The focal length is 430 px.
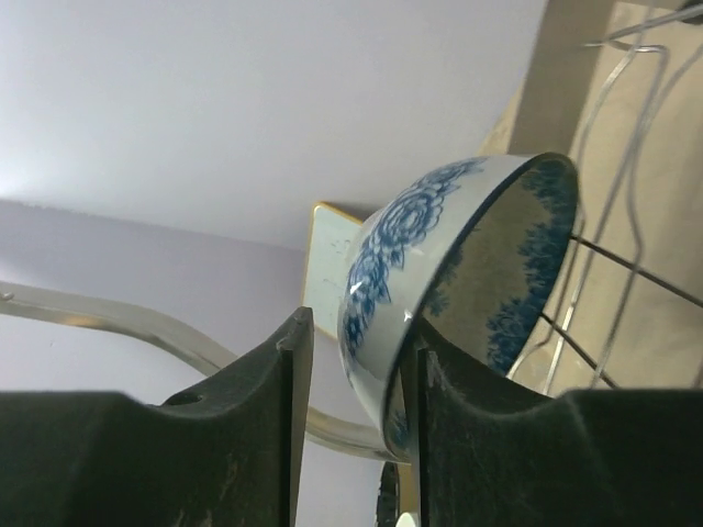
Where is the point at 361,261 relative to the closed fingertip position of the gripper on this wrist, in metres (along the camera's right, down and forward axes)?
(0.002, -0.018, -0.021)

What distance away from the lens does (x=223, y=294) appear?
0.93 meters

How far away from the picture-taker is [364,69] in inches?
17.31

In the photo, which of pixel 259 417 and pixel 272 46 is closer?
pixel 259 417

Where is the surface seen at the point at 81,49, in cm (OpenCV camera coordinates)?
(-31.5, -25.0, 48.4)

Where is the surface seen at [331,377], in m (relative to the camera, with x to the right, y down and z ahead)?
(-0.058, 0.224, 0.899)

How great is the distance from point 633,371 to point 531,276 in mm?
75

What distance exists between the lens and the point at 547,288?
18.4cm

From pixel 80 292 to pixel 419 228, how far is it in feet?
3.30

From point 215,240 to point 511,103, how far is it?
72.7cm

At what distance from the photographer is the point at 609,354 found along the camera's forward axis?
0.22 meters

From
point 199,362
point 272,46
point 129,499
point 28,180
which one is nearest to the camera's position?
point 129,499

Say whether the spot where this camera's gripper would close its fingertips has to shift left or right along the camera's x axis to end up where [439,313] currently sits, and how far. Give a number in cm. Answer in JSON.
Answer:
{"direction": "right", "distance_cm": 3.6}

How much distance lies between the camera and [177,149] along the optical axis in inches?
25.91

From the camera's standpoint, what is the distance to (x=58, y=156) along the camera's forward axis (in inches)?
29.19

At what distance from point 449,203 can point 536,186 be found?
0.06m

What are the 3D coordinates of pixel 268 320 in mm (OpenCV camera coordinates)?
(-193, 109, 925)

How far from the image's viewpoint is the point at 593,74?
0.19 metres

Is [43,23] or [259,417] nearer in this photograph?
[259,417]

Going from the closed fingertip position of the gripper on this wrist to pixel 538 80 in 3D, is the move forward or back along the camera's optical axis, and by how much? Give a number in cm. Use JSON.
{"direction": "forward", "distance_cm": 3.8}

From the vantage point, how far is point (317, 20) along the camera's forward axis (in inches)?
15.47

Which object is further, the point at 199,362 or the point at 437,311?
the point at 199,362

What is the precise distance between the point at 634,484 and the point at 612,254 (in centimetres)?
23.4

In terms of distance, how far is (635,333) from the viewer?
0.674 ft

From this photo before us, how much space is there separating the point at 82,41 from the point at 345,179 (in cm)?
35.9

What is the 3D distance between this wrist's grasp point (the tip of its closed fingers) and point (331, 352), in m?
0.79

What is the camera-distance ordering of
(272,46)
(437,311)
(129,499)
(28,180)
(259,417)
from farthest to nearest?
(28,180) → (272,46) → (437,311) → (259,417) → (129,499)
